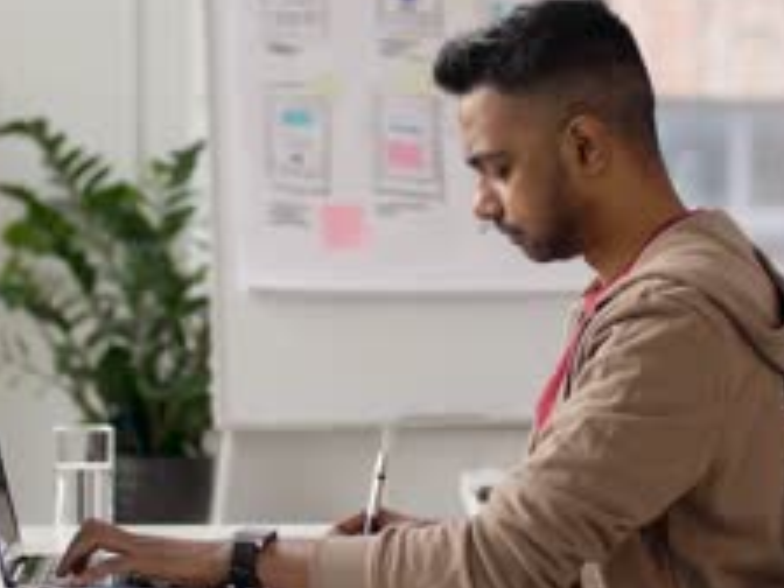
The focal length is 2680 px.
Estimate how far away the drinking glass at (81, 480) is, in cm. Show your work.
Opposite edges: (70, 424), (70, 536)
Actual size ≈ 12.9 cm
Apparent size = 536 - 424 = 112 px
Depth = focal length * actual size / apparent size = 2680 * 12.9 / 112 = 308.7 cm
